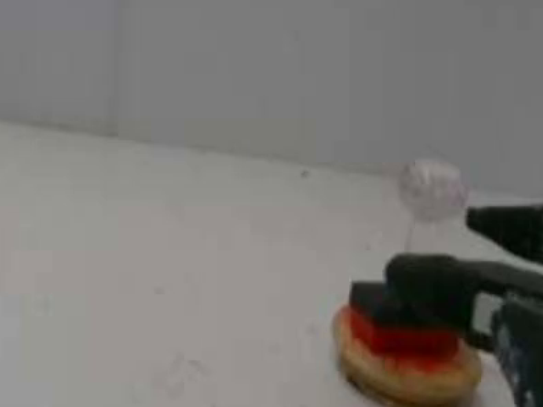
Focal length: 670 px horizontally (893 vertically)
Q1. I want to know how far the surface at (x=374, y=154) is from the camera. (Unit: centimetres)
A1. roughly 61.4cm

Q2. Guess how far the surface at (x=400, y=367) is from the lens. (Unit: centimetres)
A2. roughly 33.4cm

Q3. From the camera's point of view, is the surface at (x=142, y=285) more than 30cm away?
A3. yep

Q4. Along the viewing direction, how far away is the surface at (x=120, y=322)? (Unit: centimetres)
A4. roughly 36.1cm

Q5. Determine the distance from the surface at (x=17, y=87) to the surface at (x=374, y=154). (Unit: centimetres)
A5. roughly 31.5cm

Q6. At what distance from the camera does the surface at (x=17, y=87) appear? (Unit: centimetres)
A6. roughly 56.8cm

